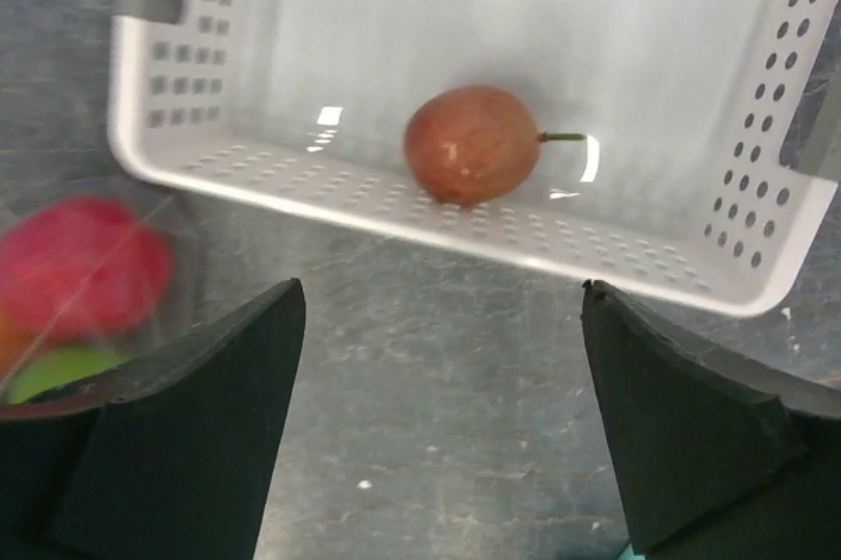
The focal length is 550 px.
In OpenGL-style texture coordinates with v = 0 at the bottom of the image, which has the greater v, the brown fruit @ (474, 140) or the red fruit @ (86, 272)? The brown fruit
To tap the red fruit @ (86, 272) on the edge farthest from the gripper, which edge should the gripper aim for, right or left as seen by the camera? Left
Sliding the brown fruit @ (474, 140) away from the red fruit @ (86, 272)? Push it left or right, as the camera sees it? Right
